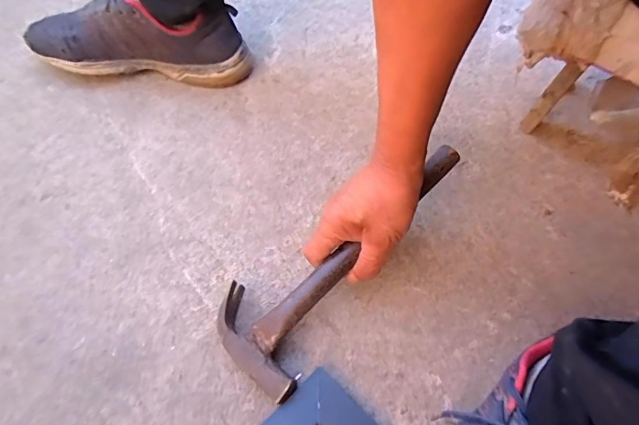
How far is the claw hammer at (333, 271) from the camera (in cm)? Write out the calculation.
Edge pixels: (447, 144), (267, 395)
True size across the view: about 30.9 cm
Size in pixels = sqrt((447 - 267)^2 + (395 - 144)^2) = 309 px
Focal length: about 440 px
Depth = focal length * true size / size in pixels = 440 * 30.9 / 309 = 44.0 cm
